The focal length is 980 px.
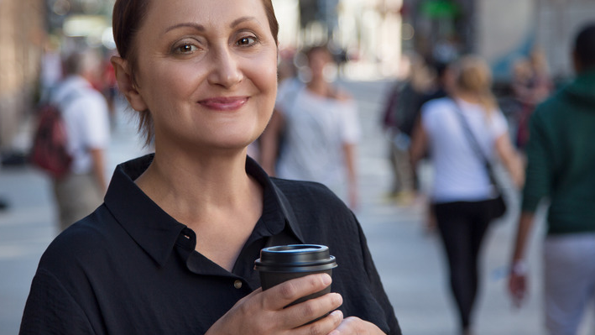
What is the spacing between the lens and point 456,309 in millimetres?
6957

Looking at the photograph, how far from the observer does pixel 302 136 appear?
785cm

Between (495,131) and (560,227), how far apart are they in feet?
7.64

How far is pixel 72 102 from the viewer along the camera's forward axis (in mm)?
7552

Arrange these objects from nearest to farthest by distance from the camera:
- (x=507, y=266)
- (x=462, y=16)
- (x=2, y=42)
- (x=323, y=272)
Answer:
(x=323, y=272) < (x=507, y=266) < (x=2, y=42) < (x=462, y=16)

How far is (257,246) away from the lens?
74.2 inches

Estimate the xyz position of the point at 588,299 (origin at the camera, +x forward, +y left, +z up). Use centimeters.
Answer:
(507, -149, -68)

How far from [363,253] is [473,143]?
525 centimetres

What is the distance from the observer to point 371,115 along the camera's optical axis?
108 feet

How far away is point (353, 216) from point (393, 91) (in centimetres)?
1197

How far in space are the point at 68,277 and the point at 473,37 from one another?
52745 millimetres

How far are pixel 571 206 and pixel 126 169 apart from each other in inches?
137

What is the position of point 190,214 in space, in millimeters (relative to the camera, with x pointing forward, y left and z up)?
(1891, 209, -91)

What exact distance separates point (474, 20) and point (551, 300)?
4871 cm

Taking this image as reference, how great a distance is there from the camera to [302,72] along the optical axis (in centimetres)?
3267

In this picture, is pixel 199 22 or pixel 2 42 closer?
pixel 199 22

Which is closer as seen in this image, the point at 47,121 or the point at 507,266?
the point at 47,121

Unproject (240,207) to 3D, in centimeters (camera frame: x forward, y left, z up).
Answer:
(195, 11, -8)

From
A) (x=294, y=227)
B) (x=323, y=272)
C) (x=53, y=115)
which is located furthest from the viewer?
(x=53, y=115)

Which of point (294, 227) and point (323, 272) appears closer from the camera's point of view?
point (323, 272)

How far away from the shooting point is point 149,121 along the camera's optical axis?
202 cm

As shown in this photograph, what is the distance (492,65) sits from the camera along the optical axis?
31833mm

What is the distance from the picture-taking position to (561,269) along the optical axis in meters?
5.02
